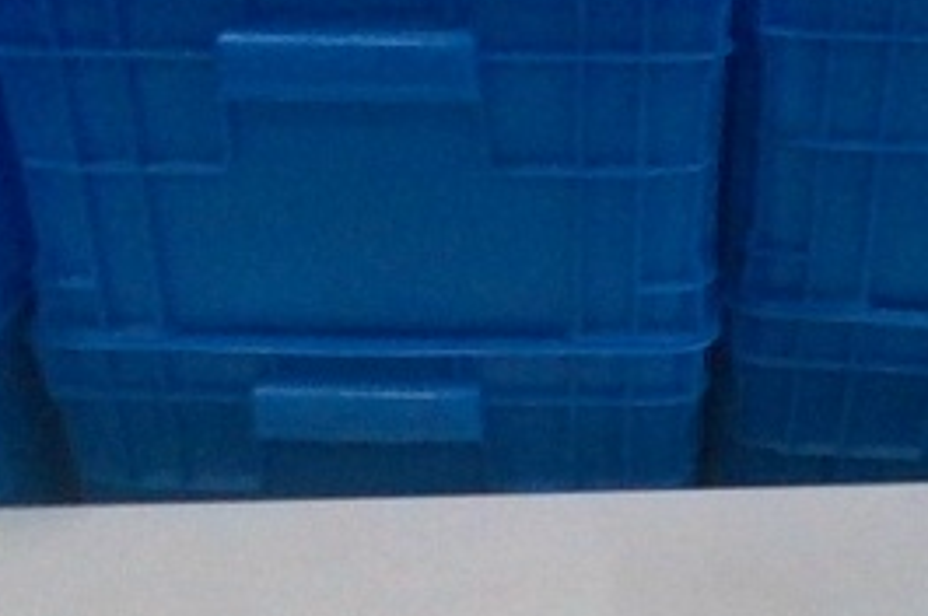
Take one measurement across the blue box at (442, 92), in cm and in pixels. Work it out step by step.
Actual size ≈ 29.4 cm
Edge pixels: (5, 92), (719, 92)
Size in the image = 719 - 5 = 714 px
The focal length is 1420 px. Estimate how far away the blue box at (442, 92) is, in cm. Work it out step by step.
Depth = focal length * actual size / size in the image = 1420 * 29.4 / 714 = 58.5 cm
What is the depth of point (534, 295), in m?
0.631
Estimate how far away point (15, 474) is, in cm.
66.1
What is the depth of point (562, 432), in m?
0.664
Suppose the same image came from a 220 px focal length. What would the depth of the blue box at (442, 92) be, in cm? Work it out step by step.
Depth = focal length * actual size / size in the image = 220 * 29.4 / 714 = 9.1 cm
